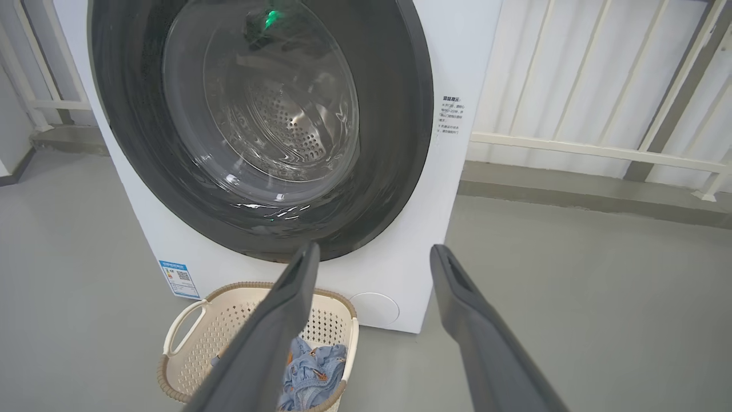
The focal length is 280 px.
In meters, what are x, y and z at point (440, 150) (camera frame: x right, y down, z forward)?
(0.102, -0.070, 0.375)

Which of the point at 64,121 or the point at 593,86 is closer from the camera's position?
the point at 593,86

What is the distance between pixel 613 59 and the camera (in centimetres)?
99.6

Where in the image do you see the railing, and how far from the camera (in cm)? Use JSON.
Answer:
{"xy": [601, 151], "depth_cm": 113.5}

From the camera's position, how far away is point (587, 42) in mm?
985

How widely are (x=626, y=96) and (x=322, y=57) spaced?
122.6 cm

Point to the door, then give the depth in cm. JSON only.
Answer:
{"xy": [401, 143], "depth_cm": 33.5}

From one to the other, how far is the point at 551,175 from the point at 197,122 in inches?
54.22

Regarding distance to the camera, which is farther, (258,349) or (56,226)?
(56,226)

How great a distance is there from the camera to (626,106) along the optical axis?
1073 millimetres

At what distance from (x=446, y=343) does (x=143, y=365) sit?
0.59m

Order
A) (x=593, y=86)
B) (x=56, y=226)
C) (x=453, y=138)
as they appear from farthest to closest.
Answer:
(x=593, y=86) > (x=56, y=226) > (x=453, y=138)

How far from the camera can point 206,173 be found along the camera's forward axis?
1.464ft

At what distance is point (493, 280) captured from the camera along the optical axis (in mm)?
747

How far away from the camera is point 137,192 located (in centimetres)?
49.1

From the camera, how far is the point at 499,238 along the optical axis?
0.92 metres

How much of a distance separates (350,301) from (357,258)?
11.2cm

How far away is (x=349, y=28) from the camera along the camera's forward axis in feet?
0.97

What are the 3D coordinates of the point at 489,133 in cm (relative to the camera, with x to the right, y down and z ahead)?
(52.6, -29.3, 117.4)
